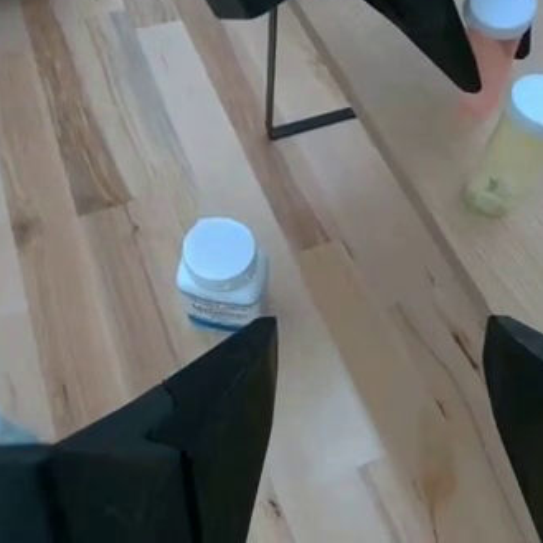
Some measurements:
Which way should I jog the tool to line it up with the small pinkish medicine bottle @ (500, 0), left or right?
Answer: Right
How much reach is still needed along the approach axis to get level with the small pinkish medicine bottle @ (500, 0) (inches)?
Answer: About 6 inches
